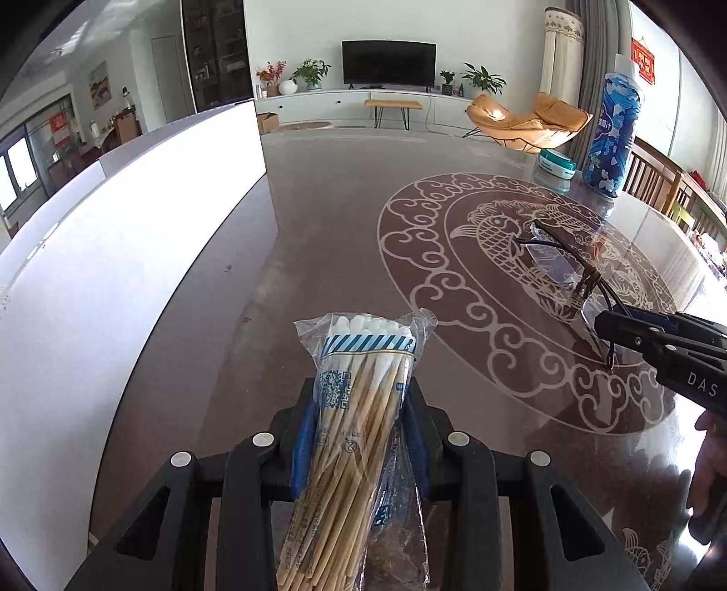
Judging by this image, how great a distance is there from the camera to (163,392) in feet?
0.43

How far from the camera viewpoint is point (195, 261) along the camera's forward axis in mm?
203

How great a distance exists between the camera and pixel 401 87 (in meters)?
2.05

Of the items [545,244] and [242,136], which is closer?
[545,244]

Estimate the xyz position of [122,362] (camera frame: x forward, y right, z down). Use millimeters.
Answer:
(126, -144, 29)

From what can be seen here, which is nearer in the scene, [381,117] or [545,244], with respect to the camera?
[545,244]

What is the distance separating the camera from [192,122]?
0.766 ft

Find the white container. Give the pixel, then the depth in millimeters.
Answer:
(118,255), 118 millimeters

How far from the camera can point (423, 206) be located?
0.24 meters

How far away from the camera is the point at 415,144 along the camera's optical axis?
0.38 meters

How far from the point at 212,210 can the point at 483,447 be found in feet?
0.85

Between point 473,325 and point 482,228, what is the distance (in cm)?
11.3

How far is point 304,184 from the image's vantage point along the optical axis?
0.920 feet

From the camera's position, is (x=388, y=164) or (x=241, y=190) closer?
(x=241, y=190)

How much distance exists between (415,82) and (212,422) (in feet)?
9.91

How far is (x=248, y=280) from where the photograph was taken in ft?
0.60

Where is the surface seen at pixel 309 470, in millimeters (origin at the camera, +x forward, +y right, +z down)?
(81, -15, 51)

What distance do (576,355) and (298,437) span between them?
0.17m
